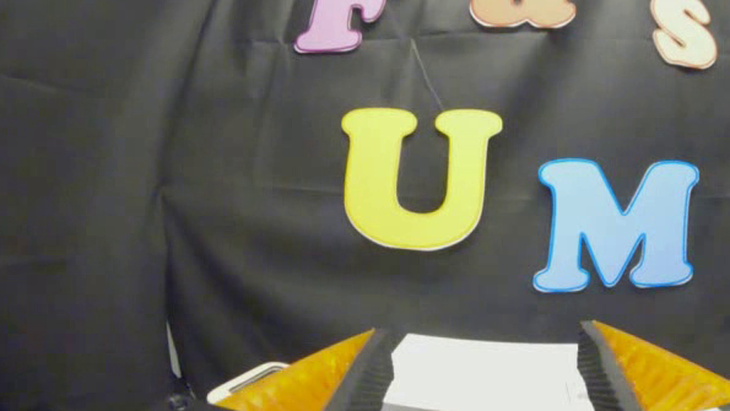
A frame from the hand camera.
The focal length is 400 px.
Report the depth value at the surface at (248,287). I need it in inches.
Approx. 36.0 inches.
Out of the surface at (188,379) and the surface at (488,270), which one is the farther away?
The surface at (188,379).
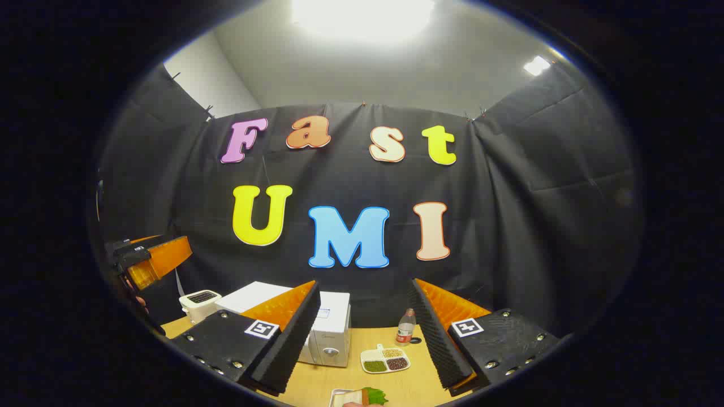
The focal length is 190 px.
Report the depth value at the surface at (403,202). I need it in inches.
Approx. 31.7 inches.
Out of the surface at (322,91) and the surface at (248,215), which one is the farther away?
The surface at (322,91).
